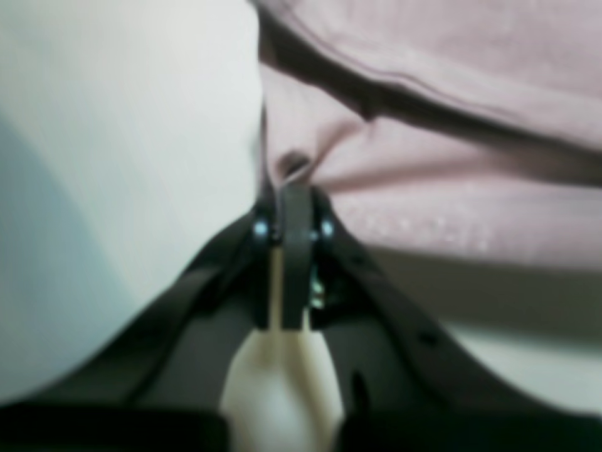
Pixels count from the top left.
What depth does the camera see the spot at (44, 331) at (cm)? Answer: Approximately 19.6 cm
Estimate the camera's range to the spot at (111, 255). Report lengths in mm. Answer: Approximately 189 mm
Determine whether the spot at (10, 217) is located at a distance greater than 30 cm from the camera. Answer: Nope
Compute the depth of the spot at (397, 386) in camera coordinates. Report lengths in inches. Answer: Approximately 2.5 in
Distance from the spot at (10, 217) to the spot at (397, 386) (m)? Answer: Approximately 0.236 m
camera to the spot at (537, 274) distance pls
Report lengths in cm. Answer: Approximately 16.0 cm
